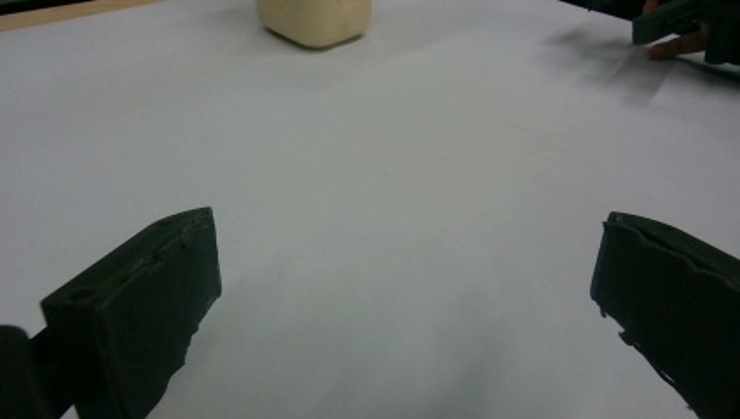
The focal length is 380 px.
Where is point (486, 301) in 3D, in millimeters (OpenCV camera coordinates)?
(51, 40, 168)

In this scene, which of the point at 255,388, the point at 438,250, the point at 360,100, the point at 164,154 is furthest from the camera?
the point at 360,100

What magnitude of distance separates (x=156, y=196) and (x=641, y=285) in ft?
0.66

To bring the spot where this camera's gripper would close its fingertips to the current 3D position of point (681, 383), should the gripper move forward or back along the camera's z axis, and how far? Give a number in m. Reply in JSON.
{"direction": "back", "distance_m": 0.047}

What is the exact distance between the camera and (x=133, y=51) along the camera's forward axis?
11.68 inches

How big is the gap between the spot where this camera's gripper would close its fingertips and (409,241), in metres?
0.07

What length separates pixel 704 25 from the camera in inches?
14.33

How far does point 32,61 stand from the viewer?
271 millimetres

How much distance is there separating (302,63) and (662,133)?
0.939ft

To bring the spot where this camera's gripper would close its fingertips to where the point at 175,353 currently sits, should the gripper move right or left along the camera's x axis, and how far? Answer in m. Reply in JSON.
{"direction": "left", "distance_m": 0.047}

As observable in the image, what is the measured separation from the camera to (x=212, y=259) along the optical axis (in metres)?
0.09

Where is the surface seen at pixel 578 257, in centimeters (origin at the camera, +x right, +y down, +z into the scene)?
(10.6, 2.4, 19.2)

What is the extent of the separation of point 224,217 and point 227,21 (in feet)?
0.83

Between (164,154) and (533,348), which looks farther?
(164,154)

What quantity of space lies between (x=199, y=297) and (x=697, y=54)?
1.802ft

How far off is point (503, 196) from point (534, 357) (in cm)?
9.5

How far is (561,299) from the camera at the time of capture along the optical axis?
0.566 ft

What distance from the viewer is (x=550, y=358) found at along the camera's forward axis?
15.2cm

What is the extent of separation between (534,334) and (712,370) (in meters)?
0.10

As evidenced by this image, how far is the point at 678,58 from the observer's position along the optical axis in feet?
1.32

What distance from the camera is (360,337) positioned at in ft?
0.49

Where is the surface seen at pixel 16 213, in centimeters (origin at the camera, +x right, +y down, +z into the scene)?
(-16.5, 0.2, 17.5)

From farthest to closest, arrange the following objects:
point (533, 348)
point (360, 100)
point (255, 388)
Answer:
point (360, 100) > point (533, 348) > point (255, 388)

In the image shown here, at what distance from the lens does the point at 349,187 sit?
21.0 centimetres

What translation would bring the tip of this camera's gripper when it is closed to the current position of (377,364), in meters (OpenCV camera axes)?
(-0.007, 0.051, 0.030)

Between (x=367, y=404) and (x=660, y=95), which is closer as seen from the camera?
(x=367, y=404)

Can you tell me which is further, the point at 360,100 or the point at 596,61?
the point at 596,61
